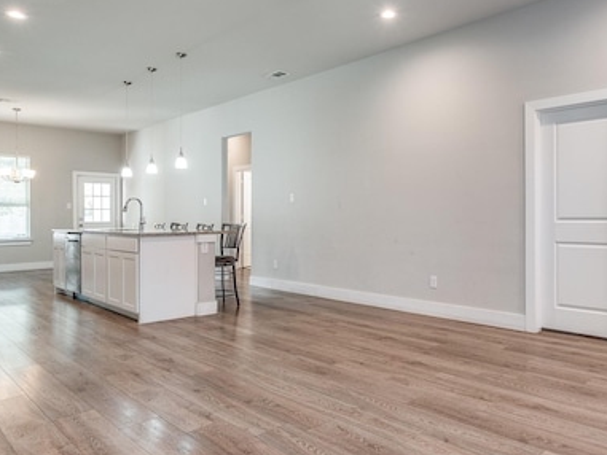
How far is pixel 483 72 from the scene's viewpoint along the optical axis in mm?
4298

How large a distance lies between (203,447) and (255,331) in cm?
216

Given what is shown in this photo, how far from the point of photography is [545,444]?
204 centimetres

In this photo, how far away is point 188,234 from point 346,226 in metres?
1.88

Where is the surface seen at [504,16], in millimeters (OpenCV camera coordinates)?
(1897, -1989, 4116)

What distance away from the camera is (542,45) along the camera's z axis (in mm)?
3854

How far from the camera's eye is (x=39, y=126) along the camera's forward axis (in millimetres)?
10319

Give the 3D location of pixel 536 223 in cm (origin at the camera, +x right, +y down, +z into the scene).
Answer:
(209, -4, 392)

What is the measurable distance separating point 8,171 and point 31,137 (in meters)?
0.92

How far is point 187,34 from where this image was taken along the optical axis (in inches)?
199

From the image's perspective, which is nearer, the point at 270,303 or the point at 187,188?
the point at 270,303

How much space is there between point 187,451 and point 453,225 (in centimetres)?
332

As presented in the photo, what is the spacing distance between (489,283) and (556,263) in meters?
0.64

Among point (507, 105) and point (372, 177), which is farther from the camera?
point (372, 177)

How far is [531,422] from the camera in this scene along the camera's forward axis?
2265 mm

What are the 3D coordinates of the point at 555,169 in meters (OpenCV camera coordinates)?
(2.26, -0.52, 3.89)

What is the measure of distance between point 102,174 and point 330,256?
7203 mm

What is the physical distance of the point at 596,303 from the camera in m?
3.68

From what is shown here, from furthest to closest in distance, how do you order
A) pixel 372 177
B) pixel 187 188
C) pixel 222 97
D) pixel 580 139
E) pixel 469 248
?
pixel 187 188 > pixel 222 97 > pixel 372 177 > pixel 469 248 > pixel 580 139

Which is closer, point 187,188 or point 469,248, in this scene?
point 469,248

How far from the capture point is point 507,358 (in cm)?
328

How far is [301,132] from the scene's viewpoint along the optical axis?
21.1 ft

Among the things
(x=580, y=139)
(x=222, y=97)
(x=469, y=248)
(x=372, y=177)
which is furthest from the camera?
(x=222, y=97)
